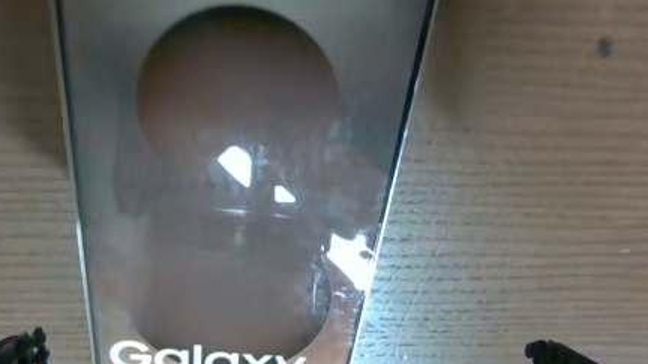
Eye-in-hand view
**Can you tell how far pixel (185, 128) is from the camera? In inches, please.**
4.2 inches

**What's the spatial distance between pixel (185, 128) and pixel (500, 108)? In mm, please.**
79 millimeters

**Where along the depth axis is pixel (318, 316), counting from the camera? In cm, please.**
13.6 centimeters

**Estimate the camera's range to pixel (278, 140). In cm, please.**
11.0 centimeters

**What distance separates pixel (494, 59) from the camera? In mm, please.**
122 millimeters

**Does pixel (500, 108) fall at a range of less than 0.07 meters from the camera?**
nope

